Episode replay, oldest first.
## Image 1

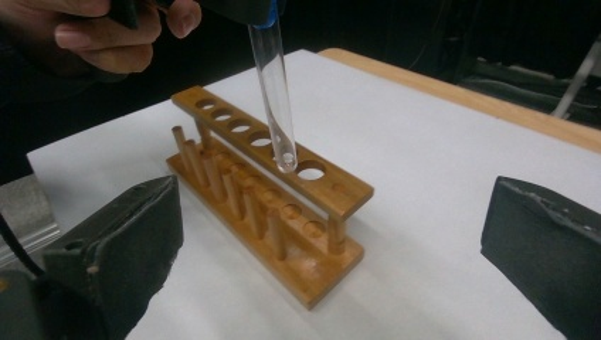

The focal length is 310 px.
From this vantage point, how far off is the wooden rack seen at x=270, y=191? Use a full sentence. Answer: From the viewpoint of this photo, the wooden rack seen at x=270, y=191 is 31.6 cm away.
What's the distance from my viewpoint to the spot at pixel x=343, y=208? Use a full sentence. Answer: In camera coordinates, the spot at pixel x=343, y=208 has a depth of 20.1 cm.
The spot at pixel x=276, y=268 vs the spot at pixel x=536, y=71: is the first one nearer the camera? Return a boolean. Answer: True
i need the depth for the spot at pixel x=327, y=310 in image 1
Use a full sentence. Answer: The distance from the camera to the spot at pixel x=327, y=310 in image 1 is 23.6 cm.
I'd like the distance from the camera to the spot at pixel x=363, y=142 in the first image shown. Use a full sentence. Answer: The range from the camera to the spot at pixel x=363, y=142 in the first image shown is 39.9 cm.
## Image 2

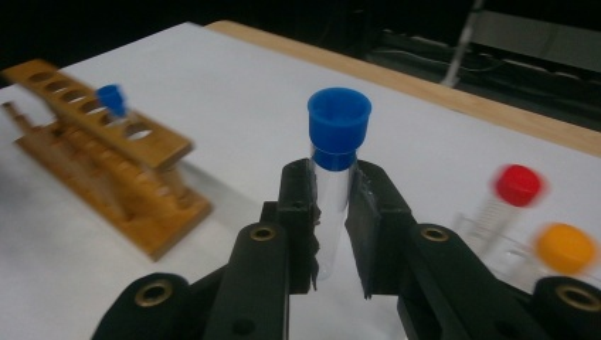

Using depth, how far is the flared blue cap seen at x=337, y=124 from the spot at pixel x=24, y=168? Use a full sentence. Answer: The spot at pixel x=24, y=168 lies at a distance from the flared blue cap seen at x=337, y=124 of about 40.4 cm.
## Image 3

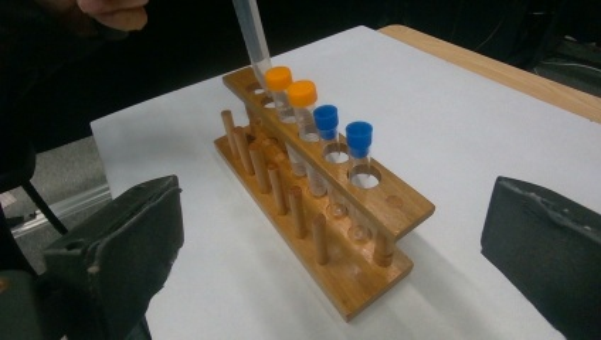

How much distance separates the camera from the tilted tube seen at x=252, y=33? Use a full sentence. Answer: Relative to the camera, the tilted tube seen at x=252, y=33 sits at a depth of 23.3 cm.
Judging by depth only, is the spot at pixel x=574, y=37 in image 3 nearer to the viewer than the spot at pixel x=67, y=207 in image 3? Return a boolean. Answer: False
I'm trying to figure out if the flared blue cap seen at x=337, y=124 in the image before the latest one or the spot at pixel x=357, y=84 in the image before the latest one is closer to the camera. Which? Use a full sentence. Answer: In the depth comparison of the flared blue cap seen at x=337, y=124 in the image before the latest one and the spot at pixel x=357, y=84 in the image before the latest one, the closer one is the flared blue cap seen at x=337, y=124 in the image before the latest one.
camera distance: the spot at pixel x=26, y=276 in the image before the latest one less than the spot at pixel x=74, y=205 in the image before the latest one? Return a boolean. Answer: True
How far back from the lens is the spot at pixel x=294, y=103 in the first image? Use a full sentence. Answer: The camera sees the spot at pixel x=294, y=103 in the first image at a depth of 48.3 cm.
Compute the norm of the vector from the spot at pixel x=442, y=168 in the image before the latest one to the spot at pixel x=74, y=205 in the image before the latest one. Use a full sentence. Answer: In the real scene, the spot at pixel x=442, y=168 in the image before the latest one and the spot at pixel x=74, y=205 in the image before the latest one are separated by 37.8 cm, point to point.
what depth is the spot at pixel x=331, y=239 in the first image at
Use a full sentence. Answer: From the lens, the spot at pixel x=331, y=239 in the first image is about 24.6 cm away.
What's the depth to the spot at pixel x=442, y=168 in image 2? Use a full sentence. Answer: Along the camera's viewing axis, the spot at pixel x=442, y=168 in image 2 is 33.7 cm out.
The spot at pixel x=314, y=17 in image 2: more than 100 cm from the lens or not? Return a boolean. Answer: True
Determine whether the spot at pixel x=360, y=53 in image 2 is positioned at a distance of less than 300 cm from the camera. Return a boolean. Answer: True
